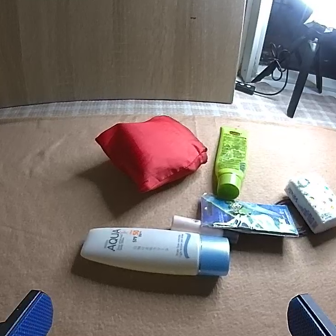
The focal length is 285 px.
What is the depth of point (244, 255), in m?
0.301
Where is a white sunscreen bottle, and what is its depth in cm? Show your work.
Pixel: (150, 251)
Edge pixels: (83, 243), (229, 258)
Apparent size = √((229 - 83)² + (258 - 243)²) = 147 px
Actual size ≈ 14.5 cm
Distance = focal length · actual size / apparent size = 285 · 14.5 / 147 = 28.1 cm
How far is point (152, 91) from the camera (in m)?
0.479
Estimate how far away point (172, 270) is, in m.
0.265
